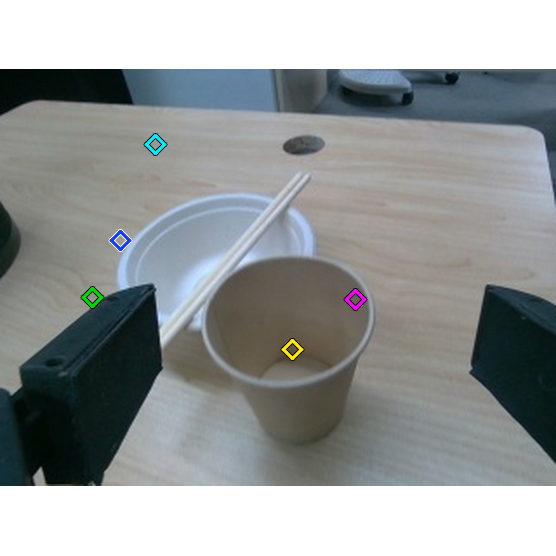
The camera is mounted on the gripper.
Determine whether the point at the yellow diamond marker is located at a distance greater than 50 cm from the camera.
no

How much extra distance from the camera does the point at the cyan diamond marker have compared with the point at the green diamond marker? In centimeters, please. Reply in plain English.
The point at the cyan diamond marker is farther by 19 cm.

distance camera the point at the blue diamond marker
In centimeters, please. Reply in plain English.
It's roughly 36 cm from the lens.

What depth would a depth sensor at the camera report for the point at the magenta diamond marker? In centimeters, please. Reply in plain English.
18 cm from the camera.

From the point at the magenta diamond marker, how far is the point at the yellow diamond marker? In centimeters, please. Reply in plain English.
Approximately 8 cm.

